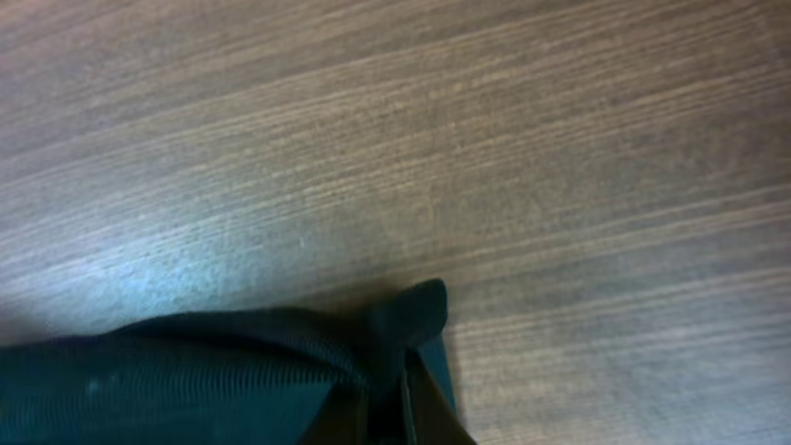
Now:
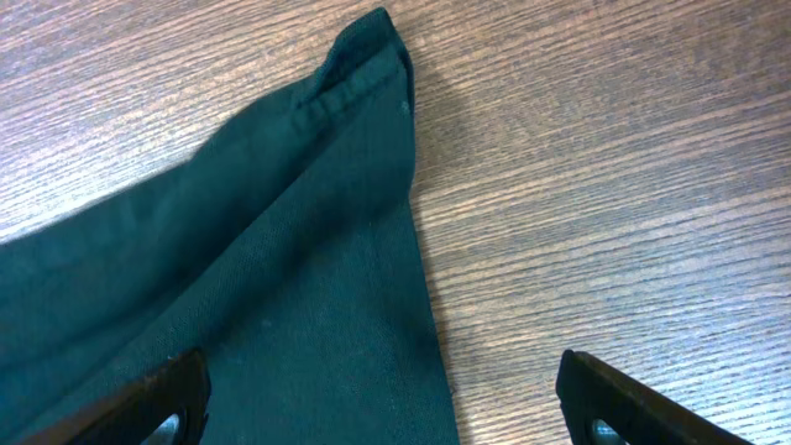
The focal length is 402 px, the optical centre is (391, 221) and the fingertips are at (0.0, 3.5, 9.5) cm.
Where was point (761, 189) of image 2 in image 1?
[742, 271]
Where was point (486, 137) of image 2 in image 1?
[504, 210]
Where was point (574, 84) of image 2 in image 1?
[581, 170]
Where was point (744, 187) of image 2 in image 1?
[727, 267]
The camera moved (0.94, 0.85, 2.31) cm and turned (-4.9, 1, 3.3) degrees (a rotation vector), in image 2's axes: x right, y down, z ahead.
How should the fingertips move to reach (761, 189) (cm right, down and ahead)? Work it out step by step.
Match in image 1: (742, 271)
Lens distortion: small
With the camera's turn undone = (742, 271) rotated by (4.9, -1, -3.3) degrees = (729, 216)
Shift in x = 729 - 761 = -32 px
Pixels from centre = 729 - 391 = 338 px
Depth = (focal length × move right - pixels from centre × move ahead) / shift = (402 × 0.94 - 338 × 2.31) / (-32) = (377.88 - 780.78) / (-32) = -402.9 / (-32) = 12.6 cm
Right of the camera ≈ 11.8 cm
Down from the camera ≈ -1.0 cm
From the fingertips = (right, down, depth) - fingertips = (11.8, -1.0, 12.6) - (0.0, 3.5, 9.5) = (11.8, -4.5, 3.1) cm
Is that point where the fingertips would close? no
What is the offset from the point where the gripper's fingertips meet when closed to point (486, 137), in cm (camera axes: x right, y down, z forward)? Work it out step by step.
Match in image 1: (504, 210)
Lens distortion: small
With the camera's turn undone = (504, 210) rotated by (4.9, -1, -3.3) degrees = (495, 169)
Shift in y = 169 - 137 = 32 px
Pixels from centre = 169 - 221 = -52 px
Depth = (focal length × move down - pixels from centre × move ahead) / shift = (402 × 0.85 - (-52) × 2.31) / 32 = (341.7 - (-120.12)) / 32 = 461.82 / 32 = 14.4 cm
Right of the camera = (x - centre x) × depth / focal length = (486 - 391) × 14.4 / 402 = 3.4 cm
Down from the camera = (y - centre y) × depth / focal length = (137 - 221) × 14.4 / 402 = -3.0 cm
From the fingertips = (right, down, depth) - fingertips = (3.4, -3.0, 14.4) - (0.0, 3.5, 9.5) = (3.4, -6.5, 4.9) cm
Is that point where the fingertips would close? no
